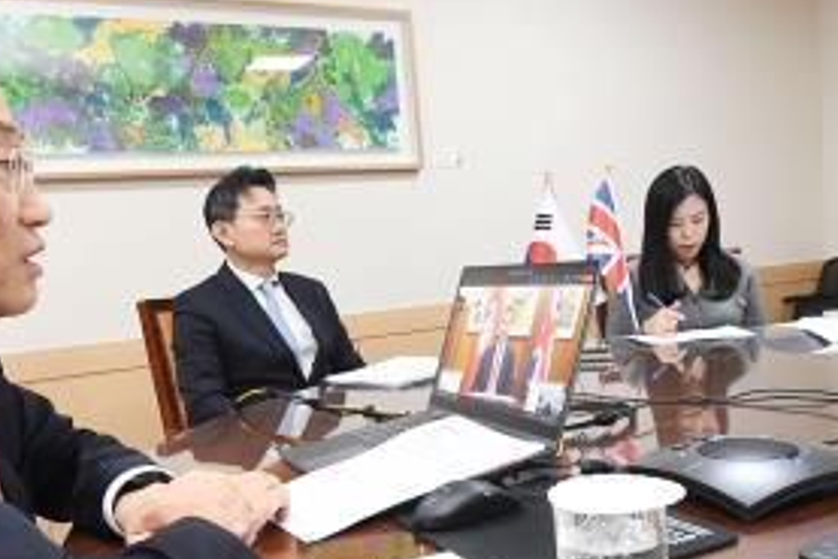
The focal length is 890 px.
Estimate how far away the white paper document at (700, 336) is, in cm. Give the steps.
Opposite edges: (629, 337), (757, 332)
Real size ≈ 35.2 cm
Size in the image = sqrt((757 - 629)^2 + (337 - 332)^2) = 128 px
Distance from the camera = focal length * real size / size in the image = 890 * 35.2 / 128 = 244.8 cm
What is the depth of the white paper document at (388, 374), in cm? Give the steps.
Opposite edges: (325, 381), (438, 362)
Real size ≈ 27.4 cm
Size in the image = sqrt((438 - 325)^2 + (381 - 362)^2) = 115 px
Distance from the camera = focal length * real size / size in the image = 890 * 27.4 / 115 = 212.1 cm
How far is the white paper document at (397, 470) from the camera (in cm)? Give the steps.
Opposite edges: (291, 536), (539, 440)
Real size ≈ 31.6 cm
Size in the image = sqrt((539 - 291)^2 + (536 - 440)^2) = 266 px
Distance from the camera = focal length * real size / size in the image = 890 * 31.6 / 266 = 105.7 cm
